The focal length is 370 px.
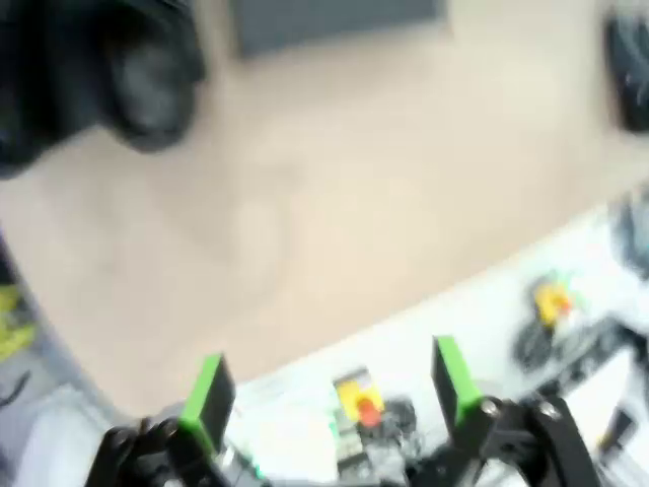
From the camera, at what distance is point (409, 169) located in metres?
0.433

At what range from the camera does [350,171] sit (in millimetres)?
415

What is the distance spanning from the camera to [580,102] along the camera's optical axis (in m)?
0.469

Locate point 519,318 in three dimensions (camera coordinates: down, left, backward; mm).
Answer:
(165, -468, -788)

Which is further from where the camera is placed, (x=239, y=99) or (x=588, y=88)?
(x=588, y=88)

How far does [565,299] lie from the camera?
0.692m

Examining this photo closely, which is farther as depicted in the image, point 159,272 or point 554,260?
point 554,260

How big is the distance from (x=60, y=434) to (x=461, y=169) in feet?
6.197

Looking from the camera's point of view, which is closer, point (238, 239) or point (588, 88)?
point (238, 239)

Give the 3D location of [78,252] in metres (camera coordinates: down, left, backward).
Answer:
(0.003, 0.281, -0.357)

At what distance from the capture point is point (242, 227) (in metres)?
0.404

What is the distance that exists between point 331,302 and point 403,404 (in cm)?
44.2

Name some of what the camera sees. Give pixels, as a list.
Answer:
- shoes (100, 70)

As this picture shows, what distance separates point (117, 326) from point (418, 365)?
593 mm

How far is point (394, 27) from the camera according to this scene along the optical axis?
0.308 m

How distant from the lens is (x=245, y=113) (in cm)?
36.2

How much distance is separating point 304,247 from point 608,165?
0.589m

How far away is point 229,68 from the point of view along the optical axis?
0.341 metres
